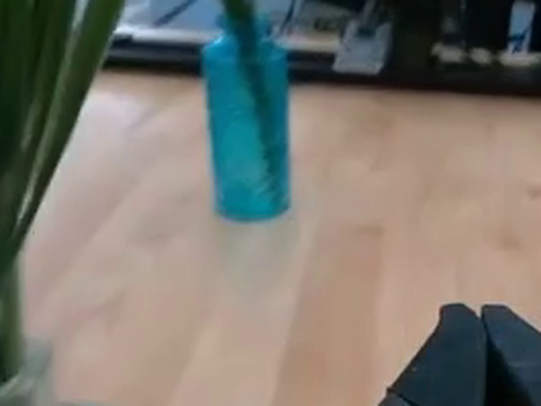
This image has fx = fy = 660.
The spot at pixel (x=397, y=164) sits 0.556 m from the camera.
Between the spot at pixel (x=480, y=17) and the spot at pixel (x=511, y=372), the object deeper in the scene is the spot at pixel (x=480, y=17).
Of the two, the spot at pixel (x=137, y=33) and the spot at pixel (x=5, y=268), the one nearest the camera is the spot at pixel (x=5, y=268).
